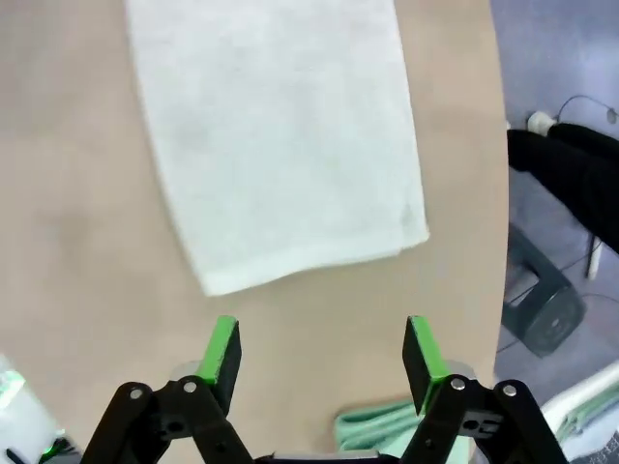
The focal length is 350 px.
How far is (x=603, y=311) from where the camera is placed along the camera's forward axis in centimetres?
156.4

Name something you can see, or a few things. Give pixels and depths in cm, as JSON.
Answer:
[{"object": "towel", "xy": [276, 135], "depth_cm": 23.9}]

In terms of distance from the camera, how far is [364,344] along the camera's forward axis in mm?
321

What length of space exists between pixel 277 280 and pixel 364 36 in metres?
0.200

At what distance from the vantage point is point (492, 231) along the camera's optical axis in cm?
28.6

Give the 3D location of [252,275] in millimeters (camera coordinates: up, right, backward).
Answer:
(-29, -47, -281)

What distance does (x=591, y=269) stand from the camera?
4.610 feet

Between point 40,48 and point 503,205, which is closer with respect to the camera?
point 40,48

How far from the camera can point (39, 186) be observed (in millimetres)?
233

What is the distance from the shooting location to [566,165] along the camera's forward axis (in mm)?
712

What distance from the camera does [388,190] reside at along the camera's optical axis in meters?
0.262

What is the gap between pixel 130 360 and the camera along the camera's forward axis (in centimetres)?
31.1

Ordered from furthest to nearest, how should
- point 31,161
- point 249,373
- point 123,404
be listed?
point 249,373 → point 31,161 → point 123,404

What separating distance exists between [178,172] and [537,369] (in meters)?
2.167

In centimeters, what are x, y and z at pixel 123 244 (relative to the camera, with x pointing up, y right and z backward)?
(-0.4, -15.5, -26.2)

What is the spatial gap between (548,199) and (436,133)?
138.1cm

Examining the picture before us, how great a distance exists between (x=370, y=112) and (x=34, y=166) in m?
0.278
